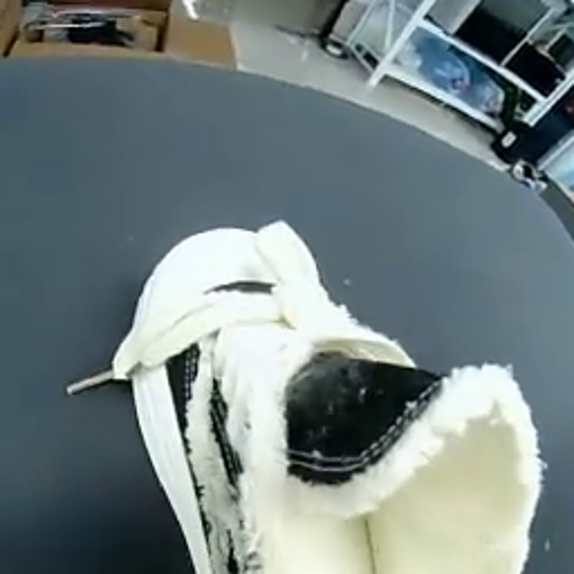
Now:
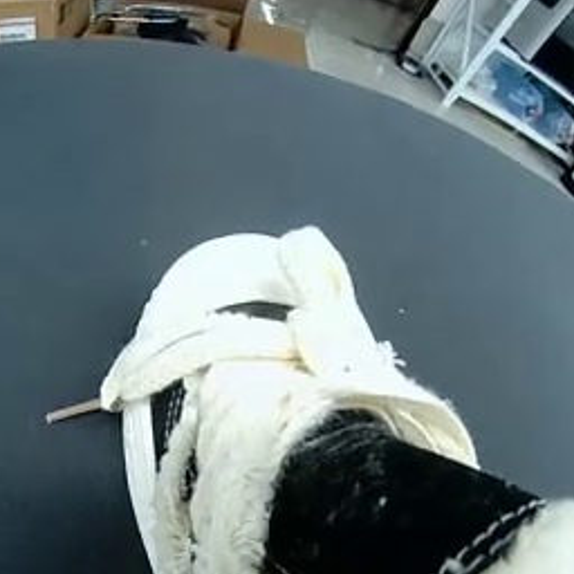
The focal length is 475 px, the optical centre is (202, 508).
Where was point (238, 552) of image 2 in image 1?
[272, 447]
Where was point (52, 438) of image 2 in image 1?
[71, 407]
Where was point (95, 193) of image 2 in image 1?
[76, 198]
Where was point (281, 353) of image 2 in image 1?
[272, 316]
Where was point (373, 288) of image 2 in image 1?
[326, 265]
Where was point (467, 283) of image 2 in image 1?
[405, 255]
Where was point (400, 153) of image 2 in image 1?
[337, 144]
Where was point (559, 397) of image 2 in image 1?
[496, 347]
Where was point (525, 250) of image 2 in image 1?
[456, 221]
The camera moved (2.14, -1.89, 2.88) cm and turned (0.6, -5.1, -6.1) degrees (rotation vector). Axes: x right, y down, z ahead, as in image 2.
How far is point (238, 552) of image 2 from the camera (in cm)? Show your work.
Match in image 1: (272, 447)
Lens distortion: small
Corrected for the turn = (272, 447) rotated by (-0.6, 5.1, 6.1) degrees = (322, 461)
Disparity in y = 461 - 552 = -91 px
Pixels from centre = 461 - 508 = -47 px
Depth = (focal length * move down - pixels from centre * move ahead) / disparity = (475 * (-1.89) - (-47) * 2.88) / (-91) = (-897.75 - (-135.36)) / (-91) = -762.39 / (-91) = 8.4 cm
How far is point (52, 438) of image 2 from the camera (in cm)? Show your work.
Match in image 1: (71, 407)
Lens distortion: too large to triangulate
Depth by eye ≈ 16.6 cm
